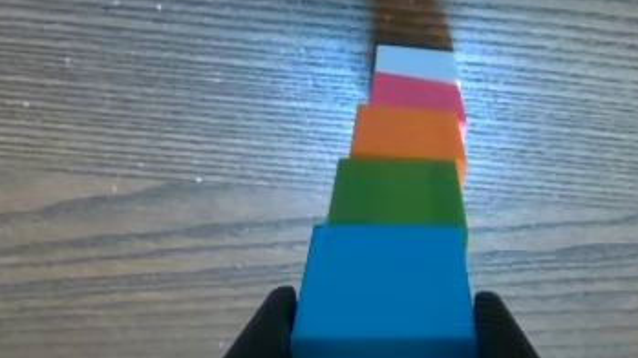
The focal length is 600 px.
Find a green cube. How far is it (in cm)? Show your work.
Position in the image: (388, 190)
Edges: (334, 190), (462, 194)
Size in the image = sqrt((462 - 334)^2 + (194 - 190)^2) = 128 px
True size ≈ 2.6 cm
Depth = focal length * true size / size in the image = 600 * 2.6 / 128 = 12.2 cm
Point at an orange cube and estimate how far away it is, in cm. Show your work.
Position in the image: (397, 132)
Edges: (356, 126), (463, 148)
Size in the image = sqrt((463 - 356)^2 + (148 - 126)^2) = 109 px
True size ≈ 2.6 cm
Depth = focal length * true size / size in the image = 600 * 2.6 / 109 = 14.3 cm
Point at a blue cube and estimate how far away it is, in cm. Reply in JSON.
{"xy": [377, 346], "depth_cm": 8.1}
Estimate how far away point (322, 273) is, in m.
0.092
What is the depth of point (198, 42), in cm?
20.0
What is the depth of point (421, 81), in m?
0.180
